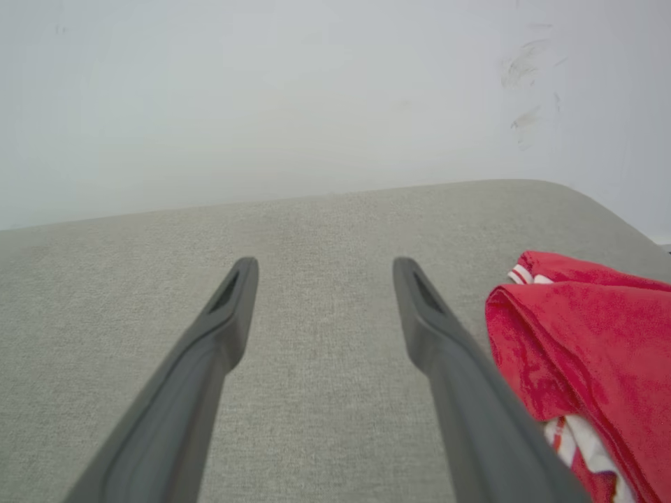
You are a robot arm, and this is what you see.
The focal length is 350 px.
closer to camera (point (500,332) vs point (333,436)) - Point (333,436)
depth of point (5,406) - 0.22m
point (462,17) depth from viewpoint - 0.52m
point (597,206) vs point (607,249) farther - Point (597,206)
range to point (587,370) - 0.18m
